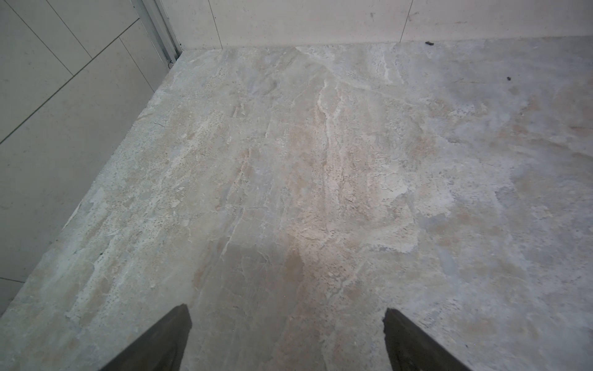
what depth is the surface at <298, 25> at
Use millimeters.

Estimated at 322 millimeters.

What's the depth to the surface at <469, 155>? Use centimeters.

Around 19.6 centimeters.

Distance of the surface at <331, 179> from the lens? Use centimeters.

It's 19.3 centimeters away.

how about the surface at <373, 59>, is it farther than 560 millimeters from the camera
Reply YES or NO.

NO

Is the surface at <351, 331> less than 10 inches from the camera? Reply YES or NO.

YES

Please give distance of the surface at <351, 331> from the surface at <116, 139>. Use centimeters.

Approximately 35.0 centimeters.

